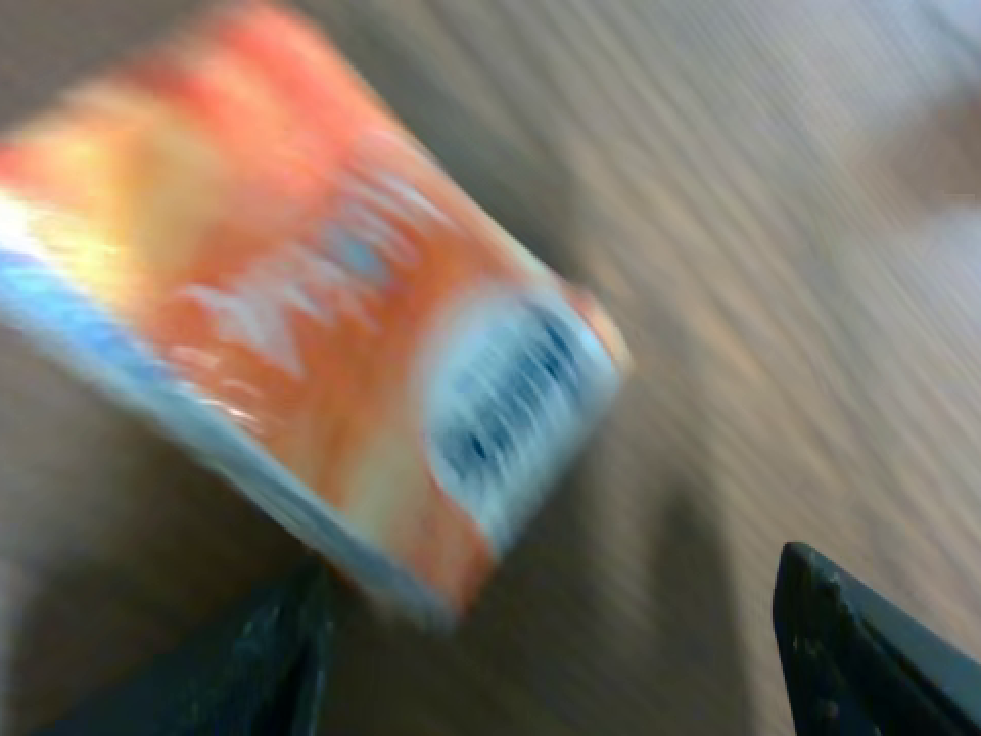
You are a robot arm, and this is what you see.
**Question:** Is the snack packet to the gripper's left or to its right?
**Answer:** Left for the snack packet.

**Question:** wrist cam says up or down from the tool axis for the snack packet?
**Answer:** Should be up.

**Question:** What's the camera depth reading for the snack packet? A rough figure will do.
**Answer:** Depth: 77 mm.

